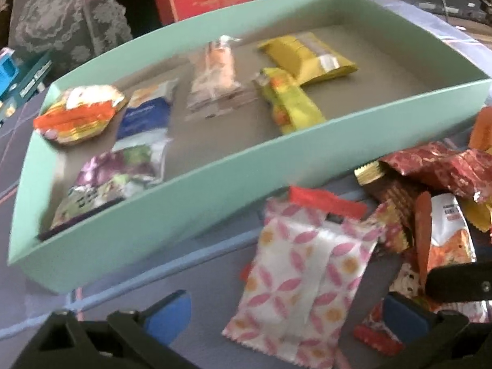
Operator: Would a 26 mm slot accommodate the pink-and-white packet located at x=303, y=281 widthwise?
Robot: No
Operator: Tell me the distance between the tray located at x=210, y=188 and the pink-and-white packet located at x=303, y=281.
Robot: Somewhere around 70 mm.
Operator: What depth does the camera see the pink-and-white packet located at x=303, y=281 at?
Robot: Approximately 150 mm.
